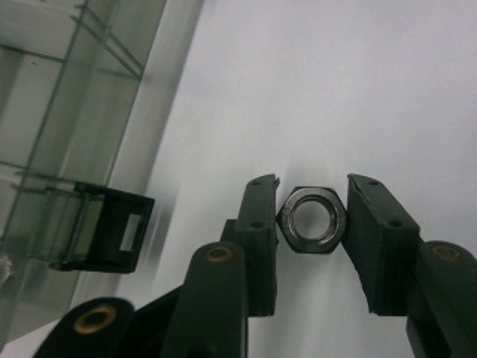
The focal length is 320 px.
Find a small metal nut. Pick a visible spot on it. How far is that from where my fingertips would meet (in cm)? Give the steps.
Where the fingertips would meet: pixel (313, 200), depth ≈ 11.4 cm
Small metal nut: pixel (304, 245), depth ≈ 9.0 cm
Forward = object depth - fingertip depth = 9.0 - 11.4 = -2.4 cm
Right of the fingertips ≈ -0.4 cm
Down from the fingertips ≈ 1.1 cm
Total distance = √(forward² + right² + down²) = √((-2.4)² + (-0.4)² + 1.1²) = 2.7 cm
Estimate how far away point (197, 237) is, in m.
0.123
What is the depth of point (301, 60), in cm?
13.0
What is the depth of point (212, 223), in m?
0.123
